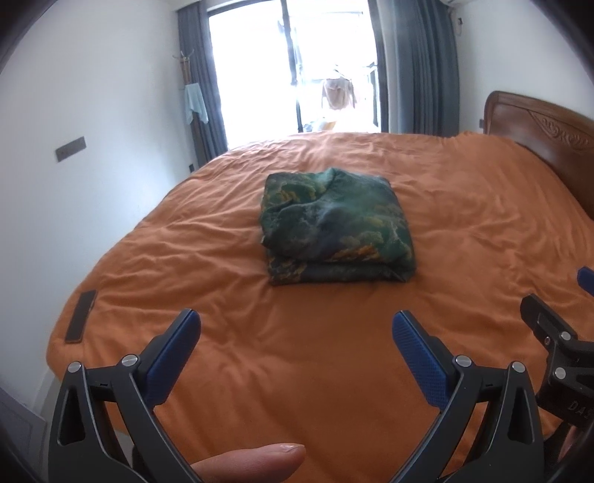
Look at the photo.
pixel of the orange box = No orange box in this image
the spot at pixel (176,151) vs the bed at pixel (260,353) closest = bed at pixel (260,353)
